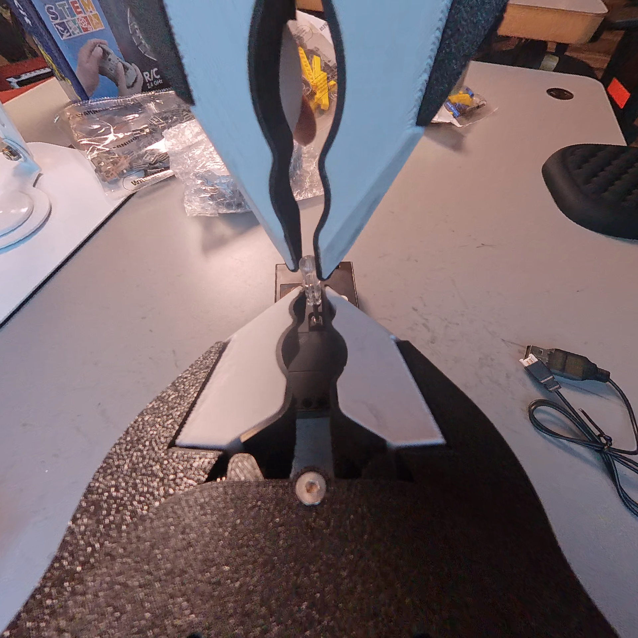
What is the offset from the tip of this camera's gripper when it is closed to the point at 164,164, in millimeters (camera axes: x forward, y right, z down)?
(119, -157, -142)

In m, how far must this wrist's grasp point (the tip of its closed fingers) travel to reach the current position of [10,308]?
0.230

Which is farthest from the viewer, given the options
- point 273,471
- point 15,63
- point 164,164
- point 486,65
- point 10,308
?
point 15,63

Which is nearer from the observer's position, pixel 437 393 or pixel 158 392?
pixel 437 393

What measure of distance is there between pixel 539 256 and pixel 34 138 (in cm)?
54.9

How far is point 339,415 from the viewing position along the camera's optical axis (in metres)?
0.075

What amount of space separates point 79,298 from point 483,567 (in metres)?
0.271

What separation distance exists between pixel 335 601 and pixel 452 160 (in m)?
0.373

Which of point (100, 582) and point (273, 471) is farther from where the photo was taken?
point (273, 471)

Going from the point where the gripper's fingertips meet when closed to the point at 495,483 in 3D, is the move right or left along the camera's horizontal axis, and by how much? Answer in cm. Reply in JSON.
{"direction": "right", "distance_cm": 3.8}

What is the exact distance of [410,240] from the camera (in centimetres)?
24.2

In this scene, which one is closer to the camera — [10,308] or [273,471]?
[273,471]

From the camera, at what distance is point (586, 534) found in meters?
0.139

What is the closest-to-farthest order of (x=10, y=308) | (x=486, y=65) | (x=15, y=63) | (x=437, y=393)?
(x=437, y=393)
(x=10, y=308)
(x=486, y=65)
(x=15, y=63)

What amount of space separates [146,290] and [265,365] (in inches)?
6.89

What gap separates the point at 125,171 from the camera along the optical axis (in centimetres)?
26.7

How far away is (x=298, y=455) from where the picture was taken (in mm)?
156

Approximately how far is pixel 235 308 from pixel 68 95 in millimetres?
406

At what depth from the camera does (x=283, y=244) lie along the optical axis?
4.13 inches

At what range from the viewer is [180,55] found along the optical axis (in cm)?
6.7

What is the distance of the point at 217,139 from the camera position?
0.262 feet

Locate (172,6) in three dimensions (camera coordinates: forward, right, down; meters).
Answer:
(0.061, -0.033, -0.071)

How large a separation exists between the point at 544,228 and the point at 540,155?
0.418 feet

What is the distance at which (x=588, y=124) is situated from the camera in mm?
343

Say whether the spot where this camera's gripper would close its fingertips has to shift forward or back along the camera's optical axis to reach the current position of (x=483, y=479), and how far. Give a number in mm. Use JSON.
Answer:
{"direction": "back", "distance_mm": 95}

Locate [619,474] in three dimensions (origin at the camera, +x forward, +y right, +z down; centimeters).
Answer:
(15.2, 17.0, 8.8)

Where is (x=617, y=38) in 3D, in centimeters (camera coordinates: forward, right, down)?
(223.4, 249.1, -233.9)
